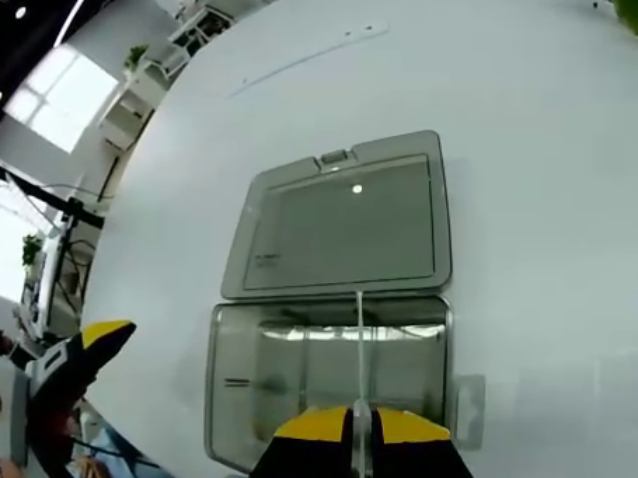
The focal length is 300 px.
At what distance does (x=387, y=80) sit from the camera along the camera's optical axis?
11.00 inches

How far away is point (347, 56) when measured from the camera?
341 mm

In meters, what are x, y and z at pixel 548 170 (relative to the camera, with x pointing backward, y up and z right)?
(-0.160, 0.056, 0.159)

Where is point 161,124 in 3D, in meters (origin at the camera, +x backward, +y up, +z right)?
(-0.660, 0.308, -0.417)

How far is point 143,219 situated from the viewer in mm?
459

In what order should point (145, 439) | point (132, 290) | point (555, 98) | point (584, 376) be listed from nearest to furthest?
point (584, 376)
point (555, 98)
point (145, 439)
point (132, 290)

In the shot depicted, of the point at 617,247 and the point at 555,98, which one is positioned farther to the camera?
the point at 555,98

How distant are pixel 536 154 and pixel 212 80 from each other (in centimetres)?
65.8

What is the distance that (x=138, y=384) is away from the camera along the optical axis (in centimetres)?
30.8

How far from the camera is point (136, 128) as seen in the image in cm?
368.9

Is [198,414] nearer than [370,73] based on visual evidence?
Yes

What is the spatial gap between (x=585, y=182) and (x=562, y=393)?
0.471 ft

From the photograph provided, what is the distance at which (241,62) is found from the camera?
0.539m

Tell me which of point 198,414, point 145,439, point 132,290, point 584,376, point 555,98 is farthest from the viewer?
point 132,290

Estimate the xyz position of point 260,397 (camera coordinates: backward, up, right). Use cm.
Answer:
(-20.5, -12.1, -5.0)

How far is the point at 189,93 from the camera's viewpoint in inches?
25.34

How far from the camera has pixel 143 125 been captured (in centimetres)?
379.4

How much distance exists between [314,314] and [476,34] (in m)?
0.353

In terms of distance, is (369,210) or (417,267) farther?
(369,210)

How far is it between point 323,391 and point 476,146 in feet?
0.701

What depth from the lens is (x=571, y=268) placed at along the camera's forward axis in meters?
0.131

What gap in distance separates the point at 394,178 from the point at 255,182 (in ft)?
0.405

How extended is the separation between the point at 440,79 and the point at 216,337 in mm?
301
